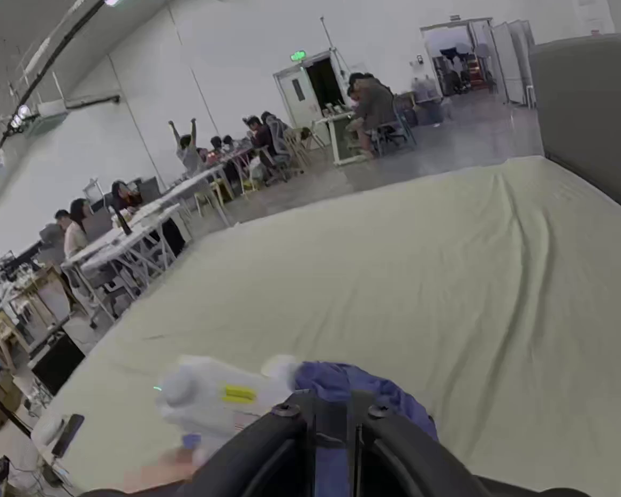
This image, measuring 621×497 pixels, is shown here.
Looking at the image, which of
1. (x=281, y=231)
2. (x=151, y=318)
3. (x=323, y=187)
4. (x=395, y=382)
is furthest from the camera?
(x=323, y=187)

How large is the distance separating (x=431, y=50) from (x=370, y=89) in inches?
152.76

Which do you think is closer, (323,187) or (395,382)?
(395,382)

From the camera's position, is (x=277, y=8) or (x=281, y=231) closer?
(x=281, y=231)

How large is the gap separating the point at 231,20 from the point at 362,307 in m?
7.935

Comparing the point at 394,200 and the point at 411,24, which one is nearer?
the point at 394,200

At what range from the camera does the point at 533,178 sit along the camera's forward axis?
93.7cm

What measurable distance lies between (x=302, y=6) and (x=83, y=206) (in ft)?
20.460

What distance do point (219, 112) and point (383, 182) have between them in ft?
18.802

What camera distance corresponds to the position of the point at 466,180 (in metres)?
1.135

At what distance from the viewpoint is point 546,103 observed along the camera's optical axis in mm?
899

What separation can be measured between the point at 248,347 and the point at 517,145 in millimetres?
3830

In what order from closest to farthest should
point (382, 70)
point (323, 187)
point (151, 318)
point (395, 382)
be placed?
point (395, 382) → point (151, 318) → point (323, 187) → point (382, 70)

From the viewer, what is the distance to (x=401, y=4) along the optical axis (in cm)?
504.6

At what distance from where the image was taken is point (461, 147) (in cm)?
356.5

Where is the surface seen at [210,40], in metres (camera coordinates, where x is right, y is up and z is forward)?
(-2.556, 5.168, 6.215)

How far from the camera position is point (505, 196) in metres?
0.890

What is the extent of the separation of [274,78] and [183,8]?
335.2 centimetres

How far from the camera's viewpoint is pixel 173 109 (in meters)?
7.302

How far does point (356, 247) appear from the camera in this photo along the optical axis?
96.3 cm

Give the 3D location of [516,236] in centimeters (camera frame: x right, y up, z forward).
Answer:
(54.5, 3.7, 68.7)

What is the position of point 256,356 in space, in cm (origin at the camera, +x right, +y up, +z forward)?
(-13.0, -25.2, 68.1)

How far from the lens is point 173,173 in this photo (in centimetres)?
825.9
